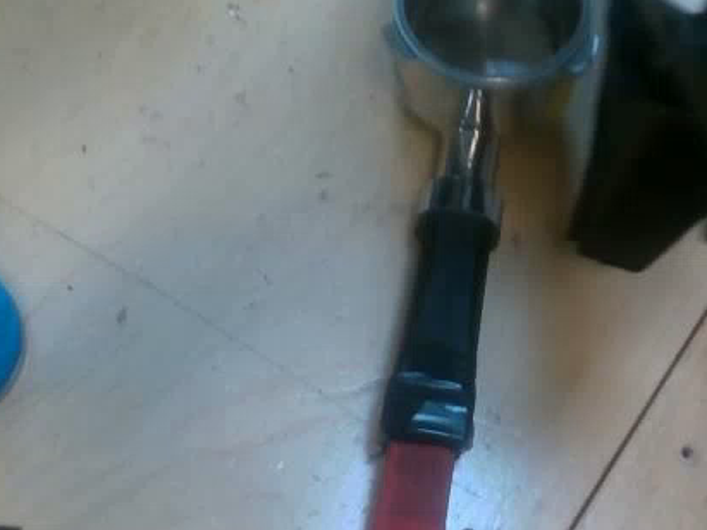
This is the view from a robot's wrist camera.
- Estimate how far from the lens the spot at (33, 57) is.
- about 34.6 cm
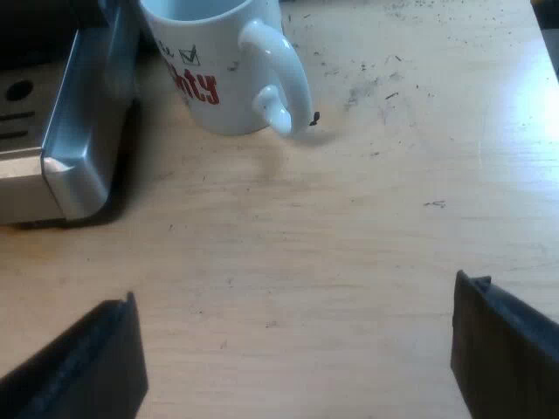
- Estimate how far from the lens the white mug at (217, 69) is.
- about 32.0 cm
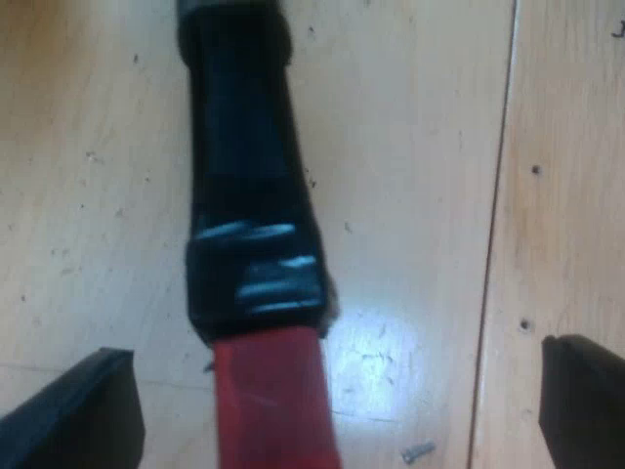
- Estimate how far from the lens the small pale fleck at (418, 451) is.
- about 23.3 cm
